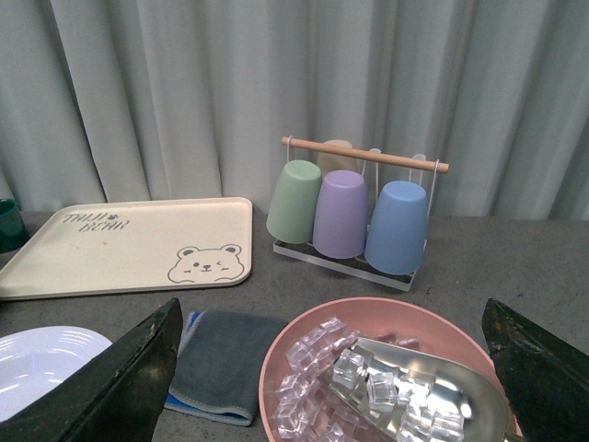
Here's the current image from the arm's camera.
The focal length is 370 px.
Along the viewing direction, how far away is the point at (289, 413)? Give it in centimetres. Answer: I'd estimate 29.7 centimetres.
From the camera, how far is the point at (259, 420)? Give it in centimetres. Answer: About 36.7 centimetres.
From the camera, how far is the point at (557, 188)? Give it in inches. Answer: Roughly 27.2 inches from the viewpoint.
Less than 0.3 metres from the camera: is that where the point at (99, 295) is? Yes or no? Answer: No.
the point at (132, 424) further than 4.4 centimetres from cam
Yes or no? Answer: Yes.
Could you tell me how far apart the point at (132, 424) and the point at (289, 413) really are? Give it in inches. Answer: 9.8 inches or so.
